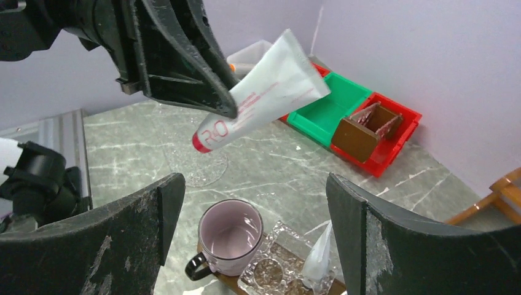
What's the camera depth reading for the white tube near (282, 85) (inches)? No need to be exact. Just the number. Answer: 7
For alignment with the purple mug, what lateral step should the arm take (inches)? No need to be exact. Just the number. Positive means left. Answer: 2
Is the white tube near (282, 85) to the gripper's left or to its right? Answer: right
